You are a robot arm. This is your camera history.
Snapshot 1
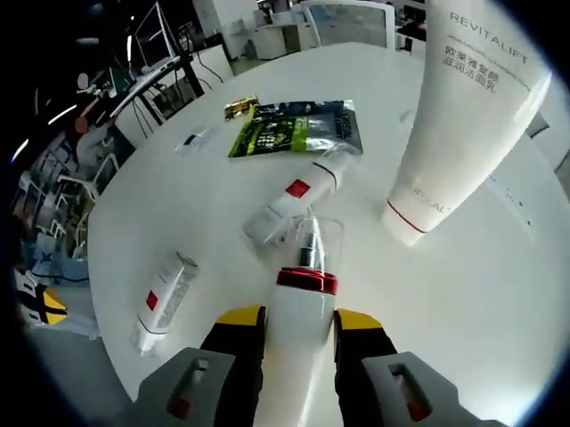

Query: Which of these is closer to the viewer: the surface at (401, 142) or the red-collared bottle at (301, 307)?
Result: red-collared bottle at (301, 307)
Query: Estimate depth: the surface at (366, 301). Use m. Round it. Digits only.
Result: 0.13
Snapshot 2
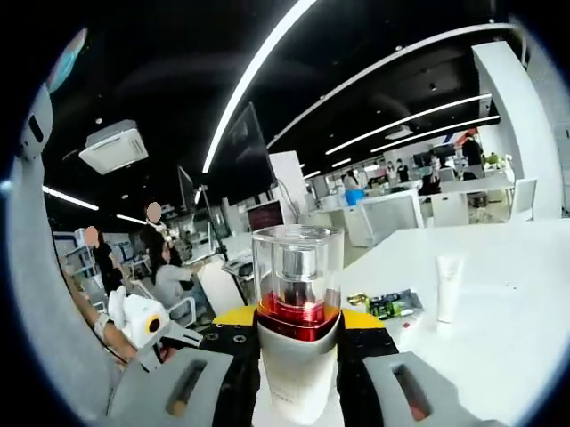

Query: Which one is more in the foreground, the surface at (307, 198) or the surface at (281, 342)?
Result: surface at (281, 342)
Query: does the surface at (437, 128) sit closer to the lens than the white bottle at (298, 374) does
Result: no
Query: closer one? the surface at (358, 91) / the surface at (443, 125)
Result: surface at (358, 91)
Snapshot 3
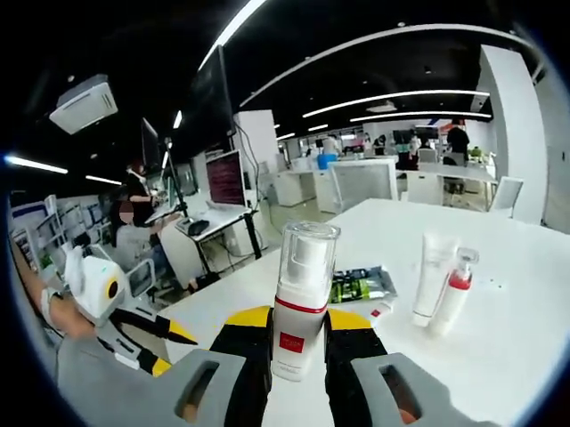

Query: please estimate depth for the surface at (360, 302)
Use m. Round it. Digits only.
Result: 0.36
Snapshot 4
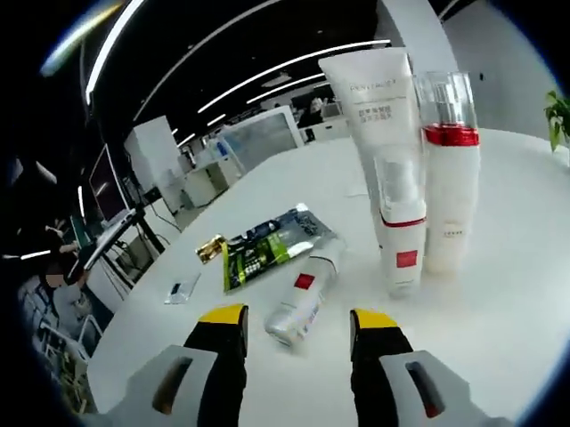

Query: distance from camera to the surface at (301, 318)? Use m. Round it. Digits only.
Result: 0.13
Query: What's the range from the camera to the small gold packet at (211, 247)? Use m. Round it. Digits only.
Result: 0.32
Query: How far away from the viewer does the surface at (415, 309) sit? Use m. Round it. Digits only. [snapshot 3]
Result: 0.26
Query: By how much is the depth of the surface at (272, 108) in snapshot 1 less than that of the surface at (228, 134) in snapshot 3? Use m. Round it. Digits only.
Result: 0.27
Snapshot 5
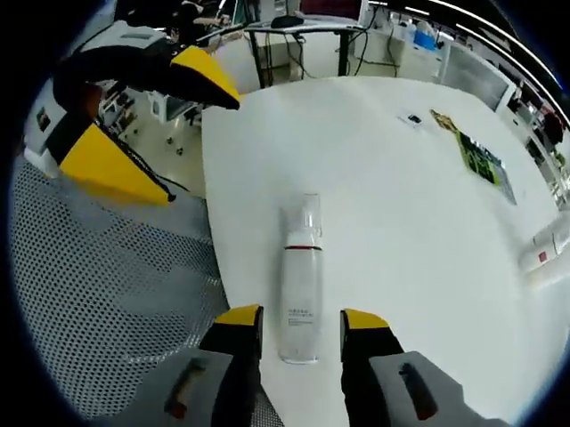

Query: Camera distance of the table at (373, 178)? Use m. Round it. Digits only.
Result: 0.19
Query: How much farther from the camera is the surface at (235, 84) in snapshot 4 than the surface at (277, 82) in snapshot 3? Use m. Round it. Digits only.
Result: 0.78
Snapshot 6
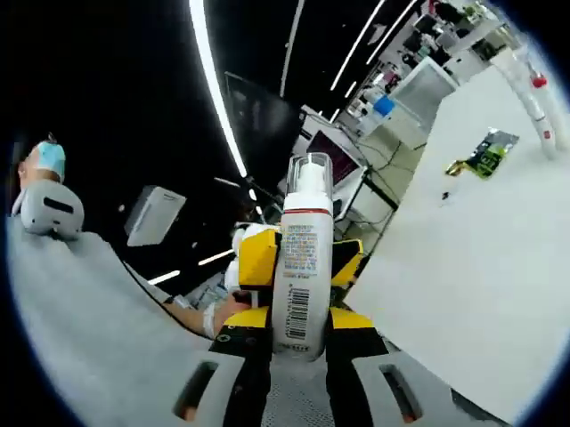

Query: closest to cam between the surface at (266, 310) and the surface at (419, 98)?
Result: surface at (266, 310)
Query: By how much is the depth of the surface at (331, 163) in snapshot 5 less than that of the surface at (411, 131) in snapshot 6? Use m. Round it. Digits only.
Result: 1.91
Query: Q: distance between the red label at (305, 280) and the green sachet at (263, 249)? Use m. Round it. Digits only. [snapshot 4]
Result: 0.12
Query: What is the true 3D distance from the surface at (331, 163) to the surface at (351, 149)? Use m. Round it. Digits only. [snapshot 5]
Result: 0.04
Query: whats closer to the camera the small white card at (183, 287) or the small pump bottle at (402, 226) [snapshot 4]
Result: small pump bottle
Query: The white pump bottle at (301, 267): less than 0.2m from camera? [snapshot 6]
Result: yes
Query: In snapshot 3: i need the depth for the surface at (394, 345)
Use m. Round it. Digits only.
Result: 0.24
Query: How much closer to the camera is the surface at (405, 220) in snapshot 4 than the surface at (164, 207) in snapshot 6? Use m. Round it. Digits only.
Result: 2.18
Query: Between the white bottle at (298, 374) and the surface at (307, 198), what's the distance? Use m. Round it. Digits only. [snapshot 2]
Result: 4.26
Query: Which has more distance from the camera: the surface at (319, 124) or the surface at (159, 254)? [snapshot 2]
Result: surface at (319, 124)
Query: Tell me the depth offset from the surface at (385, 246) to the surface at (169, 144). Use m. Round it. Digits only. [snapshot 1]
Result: 0.12
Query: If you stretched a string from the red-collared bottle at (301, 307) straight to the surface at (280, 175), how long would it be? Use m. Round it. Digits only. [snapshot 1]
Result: 0.14
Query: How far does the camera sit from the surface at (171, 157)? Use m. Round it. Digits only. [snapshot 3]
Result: 1.20
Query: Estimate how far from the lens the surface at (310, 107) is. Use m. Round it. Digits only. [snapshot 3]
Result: 4.64
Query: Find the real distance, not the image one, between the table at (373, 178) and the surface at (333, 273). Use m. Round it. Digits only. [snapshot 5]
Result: 0.11
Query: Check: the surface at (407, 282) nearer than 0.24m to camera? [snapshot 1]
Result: yes
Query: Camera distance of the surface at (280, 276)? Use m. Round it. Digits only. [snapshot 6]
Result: 0.10
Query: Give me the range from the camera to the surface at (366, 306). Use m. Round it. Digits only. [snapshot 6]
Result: 0.38
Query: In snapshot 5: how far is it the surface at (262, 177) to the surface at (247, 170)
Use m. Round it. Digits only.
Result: 0.02
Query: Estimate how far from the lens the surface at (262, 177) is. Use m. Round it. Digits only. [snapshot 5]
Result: 0.20
